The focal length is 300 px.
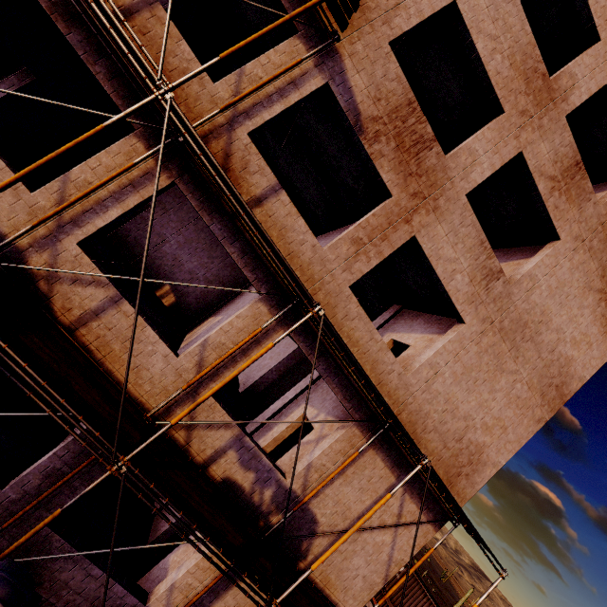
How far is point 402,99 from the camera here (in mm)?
7199

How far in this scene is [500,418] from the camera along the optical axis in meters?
8.98

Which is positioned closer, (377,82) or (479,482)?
(377,82)

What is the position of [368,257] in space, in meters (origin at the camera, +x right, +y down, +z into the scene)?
(1.58, -1.12, 7.37)

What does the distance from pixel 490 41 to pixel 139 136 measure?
8779mm

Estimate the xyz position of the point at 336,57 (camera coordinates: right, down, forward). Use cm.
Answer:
(72, -543, 670)

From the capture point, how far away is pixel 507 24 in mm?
7750

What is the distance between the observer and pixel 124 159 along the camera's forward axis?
19.1 feet

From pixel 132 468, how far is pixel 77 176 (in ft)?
17.2

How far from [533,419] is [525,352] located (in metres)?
2.21

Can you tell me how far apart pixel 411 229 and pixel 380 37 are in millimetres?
4379

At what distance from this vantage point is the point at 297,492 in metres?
7.48

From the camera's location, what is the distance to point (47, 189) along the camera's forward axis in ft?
18.2

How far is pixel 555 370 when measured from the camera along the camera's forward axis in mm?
9375

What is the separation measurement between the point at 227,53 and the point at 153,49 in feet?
7.89

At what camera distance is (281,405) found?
1129 centimetres

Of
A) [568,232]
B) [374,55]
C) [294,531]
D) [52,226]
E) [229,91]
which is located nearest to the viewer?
[52,226]

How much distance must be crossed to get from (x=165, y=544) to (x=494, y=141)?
1250 centimetres

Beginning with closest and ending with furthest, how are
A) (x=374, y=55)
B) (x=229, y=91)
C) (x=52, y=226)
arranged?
(x=52, y=226) < (x=229, y=91) < (x=374, y=55)

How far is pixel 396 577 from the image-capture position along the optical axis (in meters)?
21.9

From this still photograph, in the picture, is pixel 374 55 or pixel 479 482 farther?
pixel 479 482

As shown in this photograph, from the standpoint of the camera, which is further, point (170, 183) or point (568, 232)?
point (568, 232)

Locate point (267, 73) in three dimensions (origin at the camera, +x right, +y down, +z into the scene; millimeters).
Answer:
(-745, -4819, 6359)
